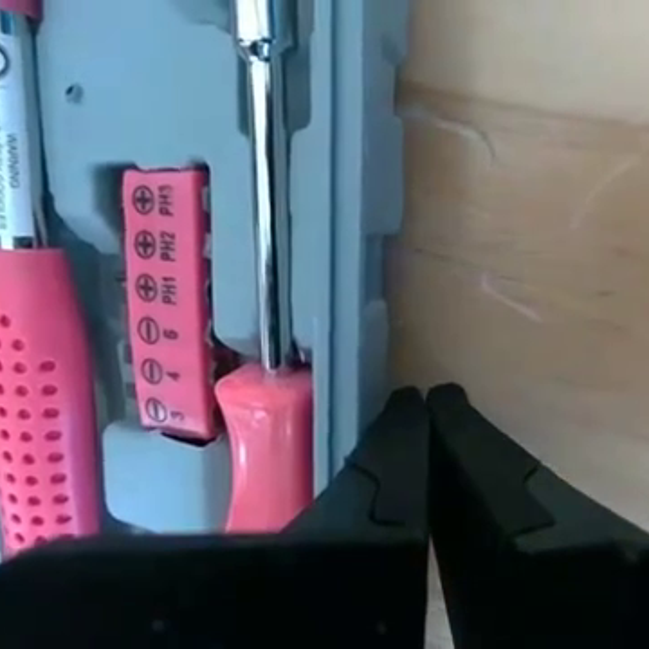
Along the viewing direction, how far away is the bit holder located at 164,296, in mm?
approx. 101 mm

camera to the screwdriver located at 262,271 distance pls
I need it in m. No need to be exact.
approx. 0.09 m

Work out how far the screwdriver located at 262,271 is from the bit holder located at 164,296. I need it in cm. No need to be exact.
approx. 2 cm

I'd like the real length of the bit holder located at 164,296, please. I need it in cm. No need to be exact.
approx. 5 cm

